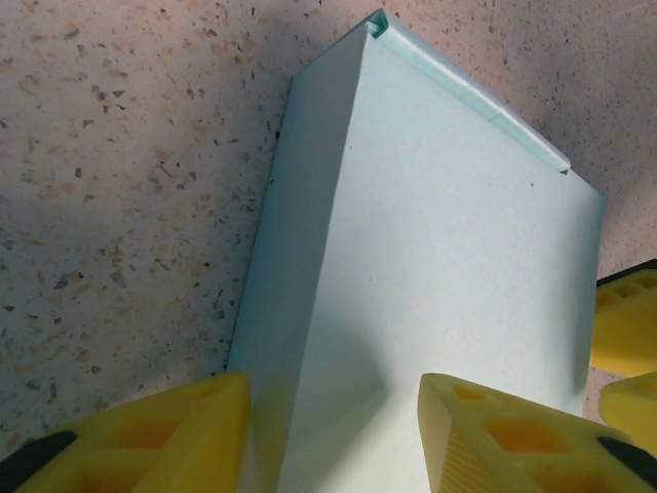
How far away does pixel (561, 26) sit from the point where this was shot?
237mm from the camera.
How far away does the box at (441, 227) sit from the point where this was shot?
111mm from the camera.
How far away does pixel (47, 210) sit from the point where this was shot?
92mm from the camera.
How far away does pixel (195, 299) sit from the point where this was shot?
111mm from the camera.
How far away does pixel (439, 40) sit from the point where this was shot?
173mm from the camera.
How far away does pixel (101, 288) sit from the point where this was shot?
98mm from the camera.
